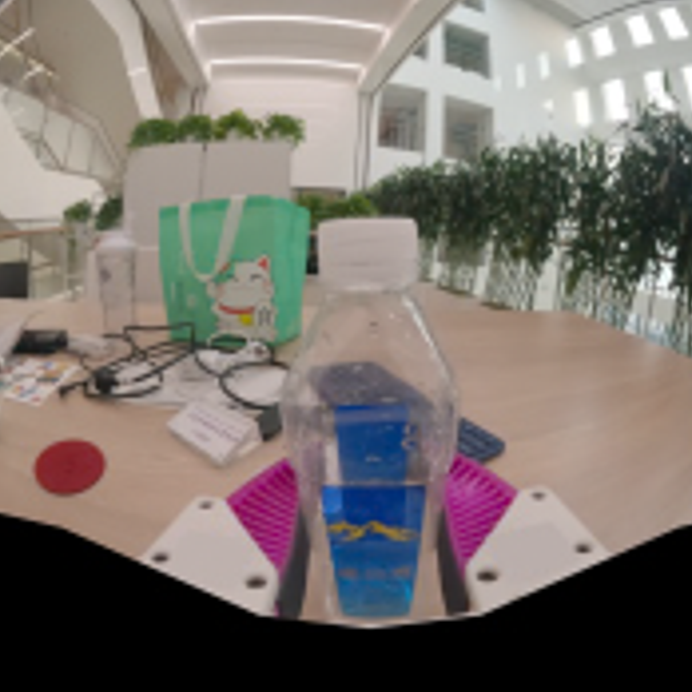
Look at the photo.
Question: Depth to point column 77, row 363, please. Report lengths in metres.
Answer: 0.445 m

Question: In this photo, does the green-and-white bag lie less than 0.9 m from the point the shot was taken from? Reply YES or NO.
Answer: YES

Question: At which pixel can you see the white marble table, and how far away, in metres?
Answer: no white marble table in view

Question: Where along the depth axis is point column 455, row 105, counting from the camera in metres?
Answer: 5.431 m

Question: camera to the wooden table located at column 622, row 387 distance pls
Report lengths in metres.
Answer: 0.470 m

